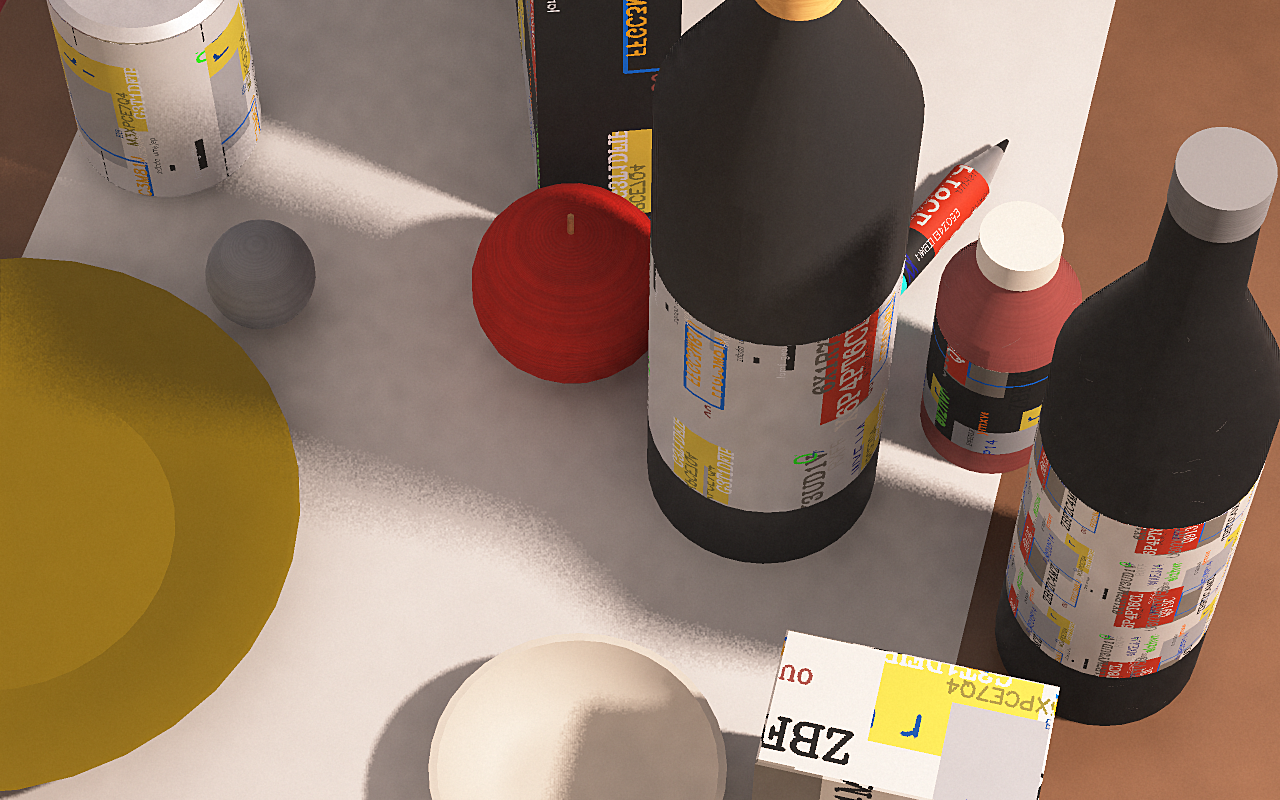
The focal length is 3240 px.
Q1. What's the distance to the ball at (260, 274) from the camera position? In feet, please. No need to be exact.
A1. 4 feet

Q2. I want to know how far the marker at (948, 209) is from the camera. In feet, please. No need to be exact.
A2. 4 feet

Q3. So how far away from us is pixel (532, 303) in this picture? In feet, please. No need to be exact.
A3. 4 feet

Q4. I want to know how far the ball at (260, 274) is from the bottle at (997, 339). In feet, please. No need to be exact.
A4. 1 foot

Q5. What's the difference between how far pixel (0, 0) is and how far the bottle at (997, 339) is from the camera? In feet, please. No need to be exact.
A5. 4 feet

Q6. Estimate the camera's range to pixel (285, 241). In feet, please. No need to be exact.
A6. 4 feet

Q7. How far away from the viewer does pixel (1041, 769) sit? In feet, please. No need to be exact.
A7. 4 feet

